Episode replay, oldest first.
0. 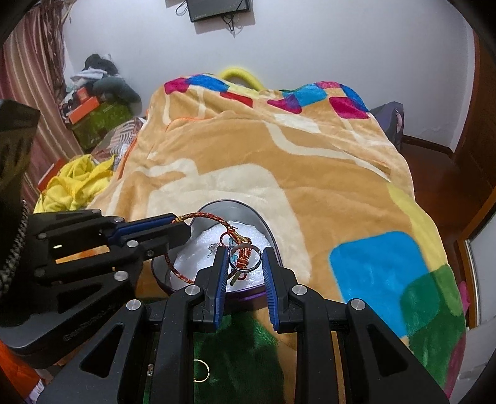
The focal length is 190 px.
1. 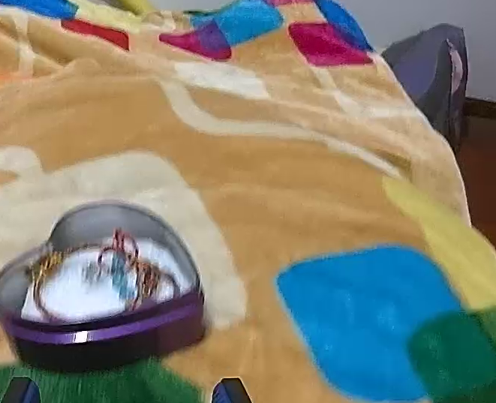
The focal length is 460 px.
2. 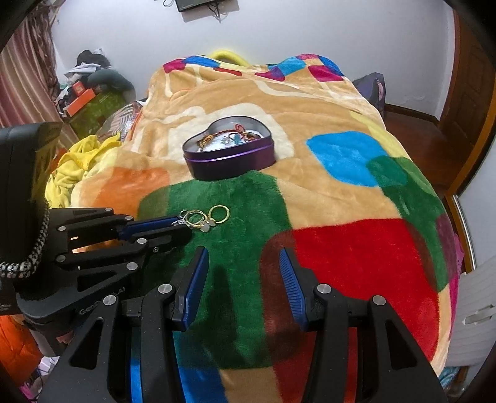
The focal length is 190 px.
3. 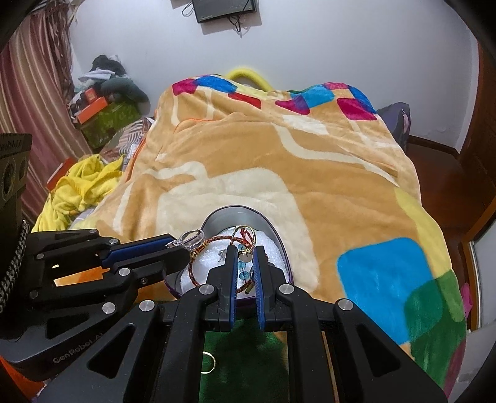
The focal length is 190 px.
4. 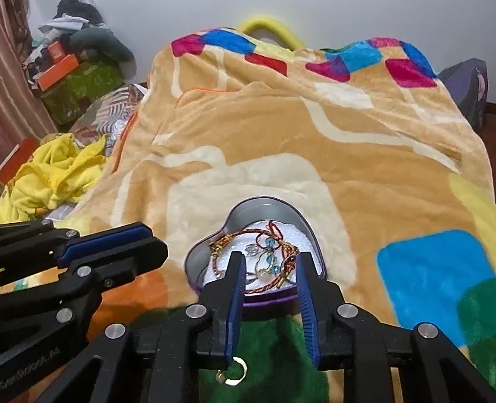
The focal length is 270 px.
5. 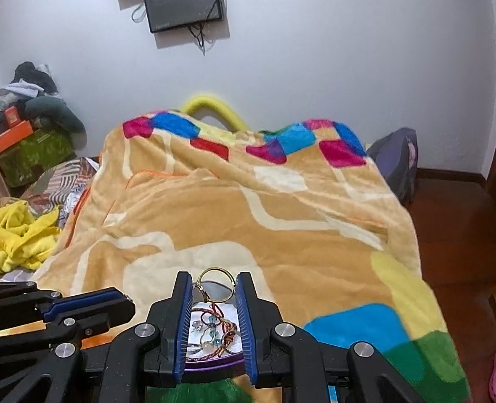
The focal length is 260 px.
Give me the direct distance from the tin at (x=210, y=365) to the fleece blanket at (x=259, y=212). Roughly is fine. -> Approx. 9 inches.
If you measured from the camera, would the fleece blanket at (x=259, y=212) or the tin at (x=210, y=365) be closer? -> The tin.
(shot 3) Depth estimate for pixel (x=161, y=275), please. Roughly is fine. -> Approx. 4 inches.
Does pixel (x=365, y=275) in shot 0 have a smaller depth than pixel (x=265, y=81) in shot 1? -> Yes.
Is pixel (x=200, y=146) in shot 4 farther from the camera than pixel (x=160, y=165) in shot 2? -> Yes.
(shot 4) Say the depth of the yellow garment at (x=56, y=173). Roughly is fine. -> Approx. 21 inches.
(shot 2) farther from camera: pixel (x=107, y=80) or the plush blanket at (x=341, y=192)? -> Pixel (x=107, y=80).
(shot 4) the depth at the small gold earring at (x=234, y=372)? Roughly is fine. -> Approx. 6 inches.
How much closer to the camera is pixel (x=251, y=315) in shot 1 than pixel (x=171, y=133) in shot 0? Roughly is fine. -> 9 inches.
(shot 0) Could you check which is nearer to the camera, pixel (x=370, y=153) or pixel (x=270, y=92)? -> Pixel (x=370, y=153).
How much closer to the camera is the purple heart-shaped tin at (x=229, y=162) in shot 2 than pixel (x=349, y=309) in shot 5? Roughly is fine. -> 2 inches.
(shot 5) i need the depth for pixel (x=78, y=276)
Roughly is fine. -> Approx. 11 inches.
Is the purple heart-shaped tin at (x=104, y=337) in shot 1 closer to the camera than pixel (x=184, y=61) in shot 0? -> Yes.
